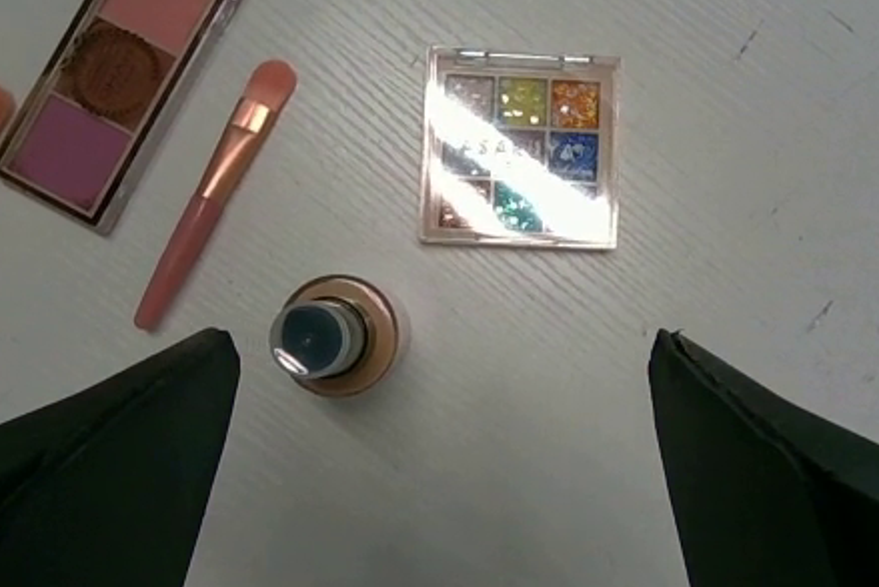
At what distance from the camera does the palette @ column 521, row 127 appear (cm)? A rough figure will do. 29cm
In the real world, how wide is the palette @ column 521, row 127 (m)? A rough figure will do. 0.07m
